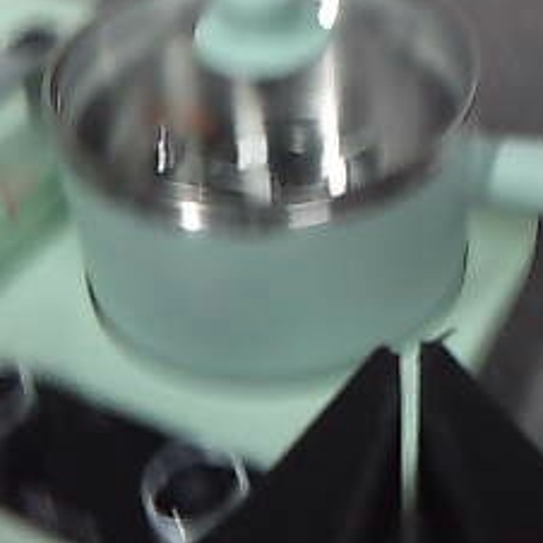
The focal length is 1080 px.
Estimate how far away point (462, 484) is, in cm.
8.8
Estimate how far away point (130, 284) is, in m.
0.38
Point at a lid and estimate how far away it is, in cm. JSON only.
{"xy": [270, 87], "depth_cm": 38.5}
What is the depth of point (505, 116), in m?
0.62
